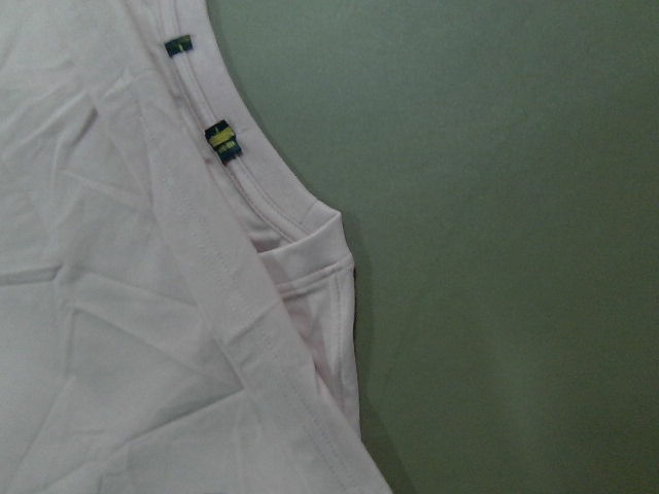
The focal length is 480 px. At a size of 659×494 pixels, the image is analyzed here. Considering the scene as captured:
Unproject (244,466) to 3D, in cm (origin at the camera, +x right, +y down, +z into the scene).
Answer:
(-4.0, 10.3, 22.1)

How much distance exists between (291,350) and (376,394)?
4.3 centimetres

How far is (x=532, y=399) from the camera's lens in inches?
8.05

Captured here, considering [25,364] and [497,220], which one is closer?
[497,220]

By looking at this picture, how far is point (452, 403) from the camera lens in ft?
0.686

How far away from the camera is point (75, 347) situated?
0.757 ft

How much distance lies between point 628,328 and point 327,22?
18.7 cm

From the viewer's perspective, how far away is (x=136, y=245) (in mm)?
227

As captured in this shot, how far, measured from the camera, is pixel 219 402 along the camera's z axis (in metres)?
0.222

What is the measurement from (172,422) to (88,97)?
160 millimetres

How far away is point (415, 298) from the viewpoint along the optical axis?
211 mm

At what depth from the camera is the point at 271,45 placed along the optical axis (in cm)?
21.9

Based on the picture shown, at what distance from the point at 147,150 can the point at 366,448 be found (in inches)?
6.70

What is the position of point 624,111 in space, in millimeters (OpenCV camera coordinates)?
(123, -56, 199)

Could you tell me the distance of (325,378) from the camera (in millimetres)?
217

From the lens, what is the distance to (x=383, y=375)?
0.213m

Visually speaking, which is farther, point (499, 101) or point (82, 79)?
point (82, 79)

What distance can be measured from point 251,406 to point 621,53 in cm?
22.3

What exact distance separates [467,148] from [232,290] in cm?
12.4

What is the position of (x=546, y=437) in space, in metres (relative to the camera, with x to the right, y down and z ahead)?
(0.092, 0.083, 0.204)
